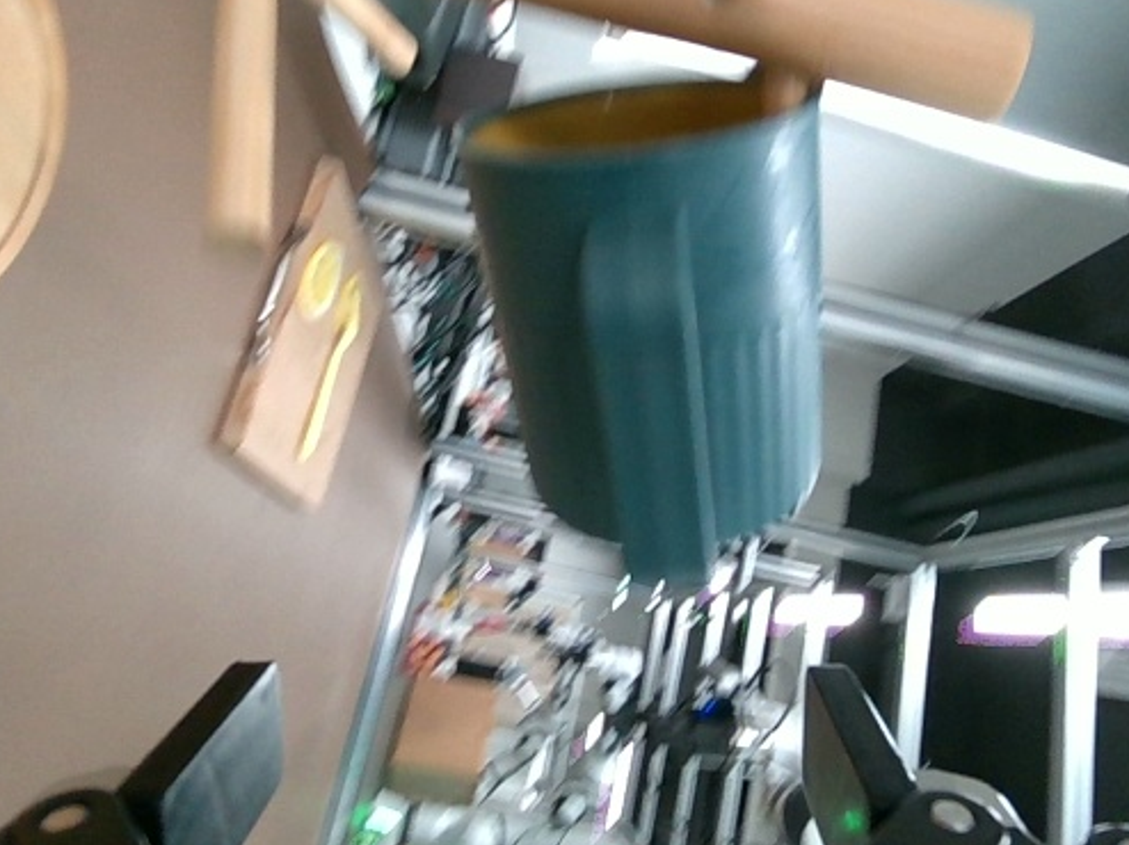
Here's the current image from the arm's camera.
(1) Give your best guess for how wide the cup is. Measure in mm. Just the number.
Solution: 66
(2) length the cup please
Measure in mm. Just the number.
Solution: 111
